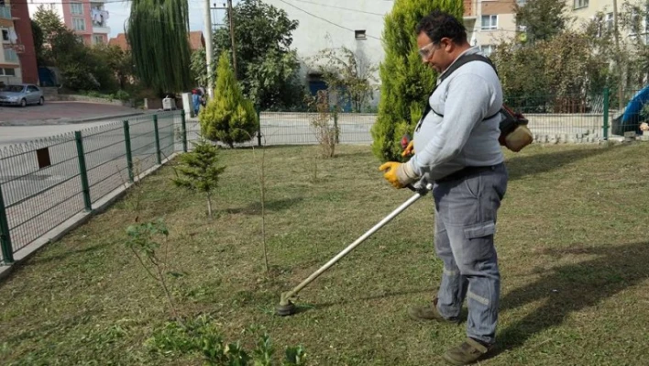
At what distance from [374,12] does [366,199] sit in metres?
24.1

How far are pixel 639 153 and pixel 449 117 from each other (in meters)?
8.57

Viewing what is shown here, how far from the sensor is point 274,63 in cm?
2114

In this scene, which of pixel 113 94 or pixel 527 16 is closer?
pixel 527 16

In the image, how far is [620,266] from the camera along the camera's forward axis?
13.1ft

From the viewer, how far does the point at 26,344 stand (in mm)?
3164

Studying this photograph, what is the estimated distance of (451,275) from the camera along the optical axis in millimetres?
3047

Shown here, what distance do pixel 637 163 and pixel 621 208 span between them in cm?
336

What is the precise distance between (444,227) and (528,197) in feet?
12.9

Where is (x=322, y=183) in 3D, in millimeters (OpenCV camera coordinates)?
(-34, 14, 7746)

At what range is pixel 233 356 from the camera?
67.9 inches

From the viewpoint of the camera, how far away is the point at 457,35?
253 cm

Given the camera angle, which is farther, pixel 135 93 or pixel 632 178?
pixel 135 93

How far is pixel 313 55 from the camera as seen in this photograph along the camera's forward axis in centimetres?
2836

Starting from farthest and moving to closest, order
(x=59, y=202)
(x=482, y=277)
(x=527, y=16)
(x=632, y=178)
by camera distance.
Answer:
1. (x=527, y=16)
2. (x=632, y=178)
3. (x=59, y=202)
4. (x=482, y=277)

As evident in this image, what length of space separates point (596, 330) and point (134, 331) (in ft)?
9.25

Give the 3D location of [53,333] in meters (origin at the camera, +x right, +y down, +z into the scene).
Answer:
(-1.73, 0.96, 3.30)

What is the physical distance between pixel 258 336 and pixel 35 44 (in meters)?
46.4

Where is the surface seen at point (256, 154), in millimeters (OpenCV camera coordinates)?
(-1420, -591, 10758)

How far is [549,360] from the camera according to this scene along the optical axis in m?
2.78

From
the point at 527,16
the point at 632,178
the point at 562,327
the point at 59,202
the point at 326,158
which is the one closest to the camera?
the point at 562,327

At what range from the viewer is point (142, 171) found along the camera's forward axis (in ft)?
28.6

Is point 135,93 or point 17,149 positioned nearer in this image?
point 17,149
